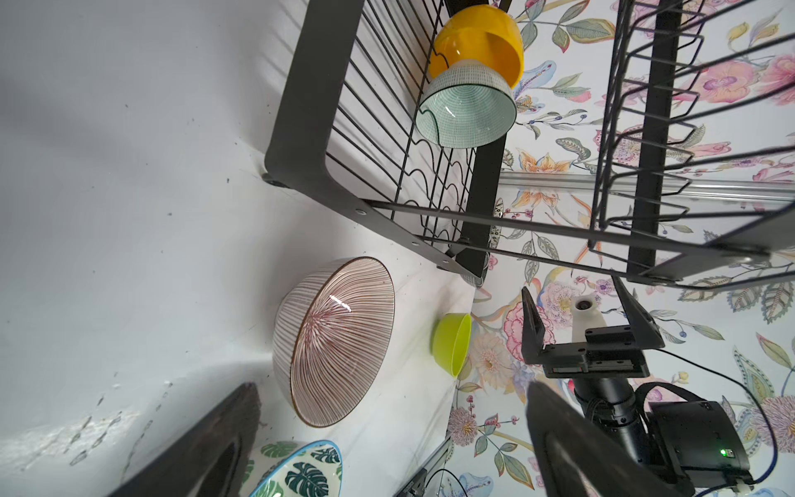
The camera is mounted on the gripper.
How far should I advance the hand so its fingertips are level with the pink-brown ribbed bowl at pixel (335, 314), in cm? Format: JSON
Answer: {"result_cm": 13.7}
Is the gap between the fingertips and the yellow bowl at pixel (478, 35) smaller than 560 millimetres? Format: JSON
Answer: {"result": true}
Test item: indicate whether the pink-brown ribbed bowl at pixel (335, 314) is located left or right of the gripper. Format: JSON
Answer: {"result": "left"}
